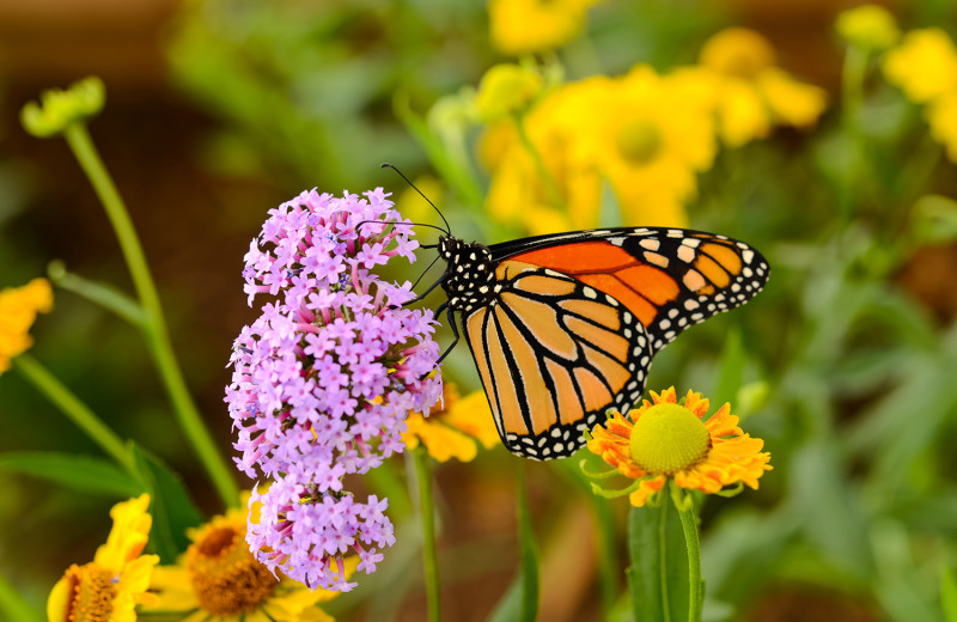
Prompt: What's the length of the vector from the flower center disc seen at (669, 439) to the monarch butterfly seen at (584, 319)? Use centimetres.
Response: 6.0 cm

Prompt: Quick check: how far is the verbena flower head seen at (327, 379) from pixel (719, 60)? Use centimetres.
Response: 20.8 cm

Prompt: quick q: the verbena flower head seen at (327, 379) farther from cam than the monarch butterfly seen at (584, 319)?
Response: no

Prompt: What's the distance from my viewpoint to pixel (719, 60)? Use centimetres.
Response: 37.5 cm

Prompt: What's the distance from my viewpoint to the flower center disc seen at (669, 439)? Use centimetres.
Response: 20.7 cm

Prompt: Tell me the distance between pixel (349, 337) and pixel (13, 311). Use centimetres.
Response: 8.5 cm

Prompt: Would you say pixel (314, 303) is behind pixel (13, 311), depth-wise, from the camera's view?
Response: no

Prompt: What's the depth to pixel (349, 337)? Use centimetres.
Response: 20.2 cm

